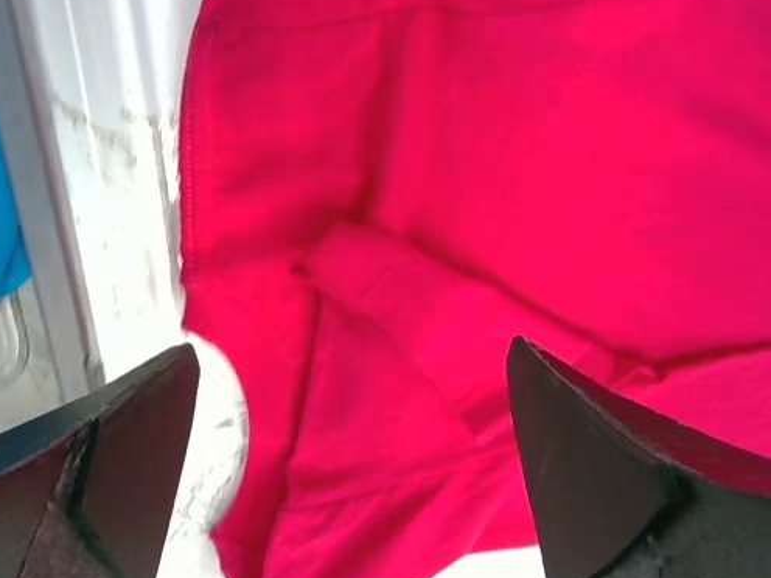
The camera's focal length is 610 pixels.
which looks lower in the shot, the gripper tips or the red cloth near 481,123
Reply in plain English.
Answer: In the shot, the gripper tips appear lower than the red cloth near 481,123.
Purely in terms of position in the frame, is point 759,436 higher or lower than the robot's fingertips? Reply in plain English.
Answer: In the frame, point 759,436 appears lower than the robot's fingertips.
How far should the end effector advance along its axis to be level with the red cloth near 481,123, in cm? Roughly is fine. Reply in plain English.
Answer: In the gripper's forward direction, the gap from the tips to the red cloth near 481,123 measures 14cm.
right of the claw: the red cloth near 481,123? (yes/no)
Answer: Yes.
